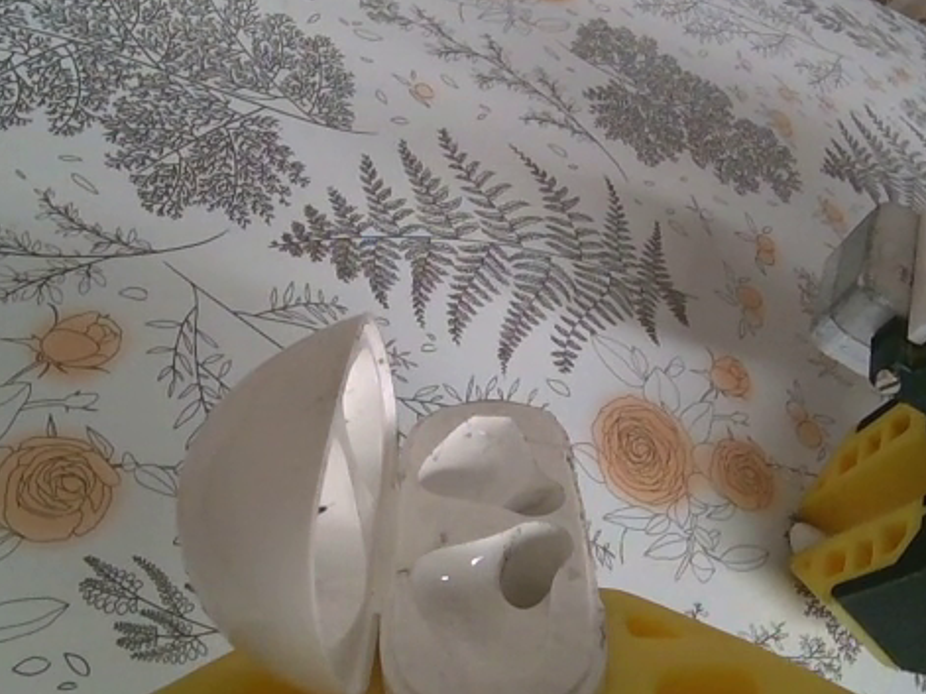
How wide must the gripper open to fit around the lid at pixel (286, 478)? 1.9cm
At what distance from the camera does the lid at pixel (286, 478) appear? 6.3cm
